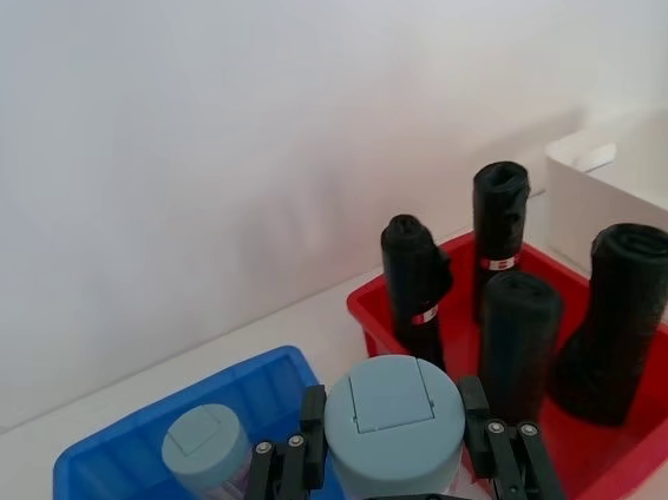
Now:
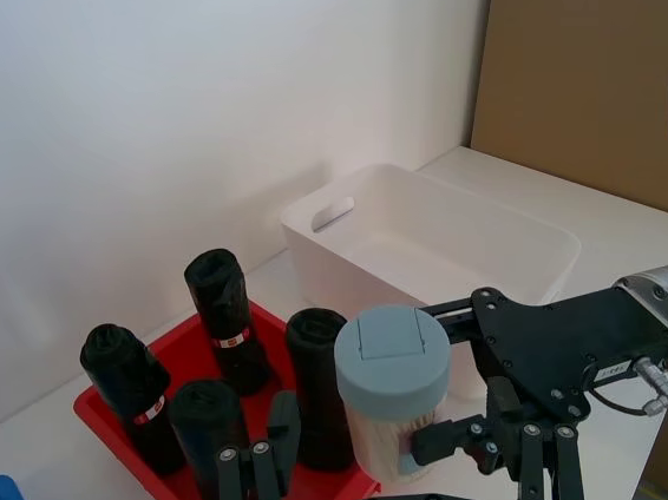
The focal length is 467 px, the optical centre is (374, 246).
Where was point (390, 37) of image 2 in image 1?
out of view
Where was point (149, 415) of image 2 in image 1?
[425, 317]
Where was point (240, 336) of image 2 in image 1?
[511, 260]
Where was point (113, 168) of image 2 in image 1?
[397, 82]
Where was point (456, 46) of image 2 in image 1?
out of view
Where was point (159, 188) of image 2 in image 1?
[430, 110]
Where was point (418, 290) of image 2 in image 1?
out of view
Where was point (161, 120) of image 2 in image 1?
[444, 37]
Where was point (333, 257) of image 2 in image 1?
[614, 194]
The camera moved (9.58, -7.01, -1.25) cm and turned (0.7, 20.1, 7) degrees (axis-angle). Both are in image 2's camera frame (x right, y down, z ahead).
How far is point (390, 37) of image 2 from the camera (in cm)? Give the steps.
In image 1: out of view, so can't triangulate
Estimated depth: about 66.7 cm
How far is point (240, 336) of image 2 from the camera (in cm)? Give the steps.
In image 1: (511, 260)
Lens distortion: small
With the camera's turn undone = (511, 260) rotated by (-0.7, -20.1, -7) degrees = (345, 259)
Parallax in x = 345 - 240 = 105 px
Pixels from centre = 345 - 374 = -29 px
Depth = (focal length * move right - pixels from centre * move ahead) / parallax = (467 * 9.58 - (-29) * (-1.25)) / 105 = (4473.86 - 36.25) / 105 = 4437.61 / 105 = 42.3 cm
